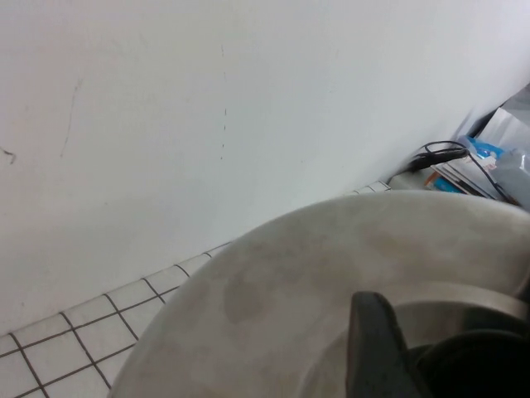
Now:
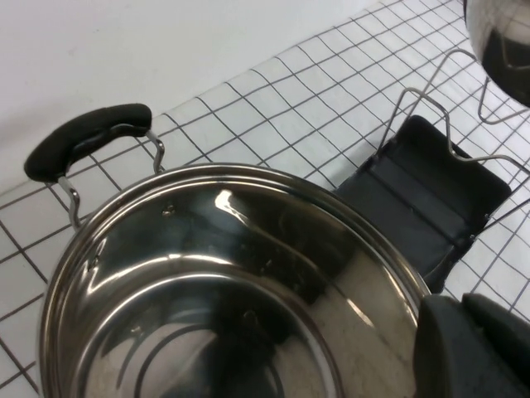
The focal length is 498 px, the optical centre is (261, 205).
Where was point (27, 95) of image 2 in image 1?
out of view
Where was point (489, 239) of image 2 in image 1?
out of view
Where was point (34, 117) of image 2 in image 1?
out of view
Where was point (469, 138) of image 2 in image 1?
hidden
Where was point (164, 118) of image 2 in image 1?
[62, 316]
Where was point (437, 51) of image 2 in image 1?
hidden
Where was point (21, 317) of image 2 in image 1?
out of view
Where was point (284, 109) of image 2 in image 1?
hidden
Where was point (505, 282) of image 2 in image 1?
out of view
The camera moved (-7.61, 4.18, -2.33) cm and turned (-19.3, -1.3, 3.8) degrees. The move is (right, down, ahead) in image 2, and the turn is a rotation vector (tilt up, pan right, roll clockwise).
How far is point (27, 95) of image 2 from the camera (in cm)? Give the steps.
Match in image 1: out of view, so can't triangulate
Depth ≈ 37.9 cm
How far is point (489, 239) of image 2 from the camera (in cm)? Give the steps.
Match in image 1: out of view, so can't triangulate
Depth ≈ 54.1 cm
